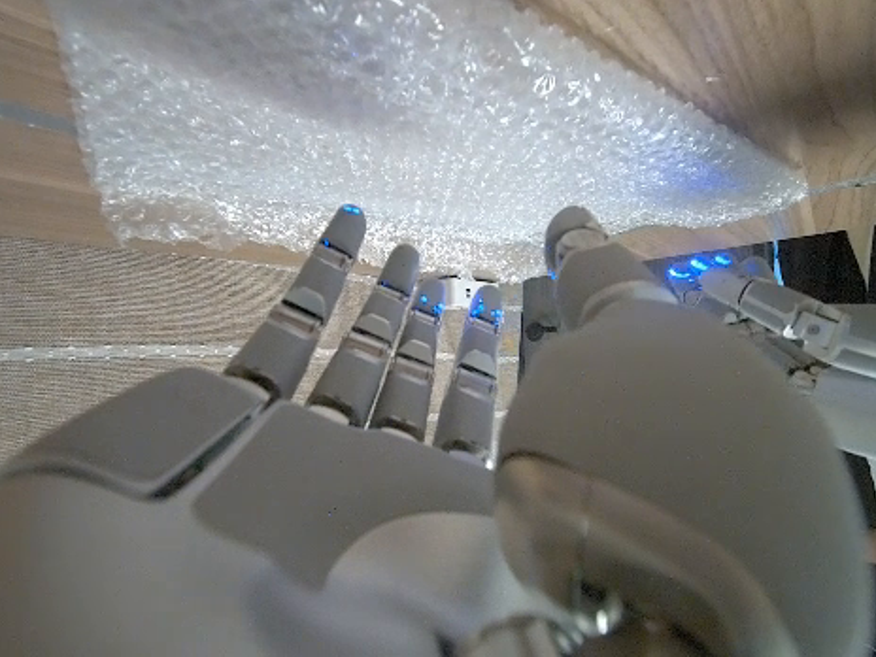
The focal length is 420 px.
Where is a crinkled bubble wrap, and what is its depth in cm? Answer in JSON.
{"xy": [286, 97], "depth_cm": 16.5}
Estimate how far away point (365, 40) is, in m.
0.142
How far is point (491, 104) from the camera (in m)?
0.175
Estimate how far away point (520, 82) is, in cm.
16.5
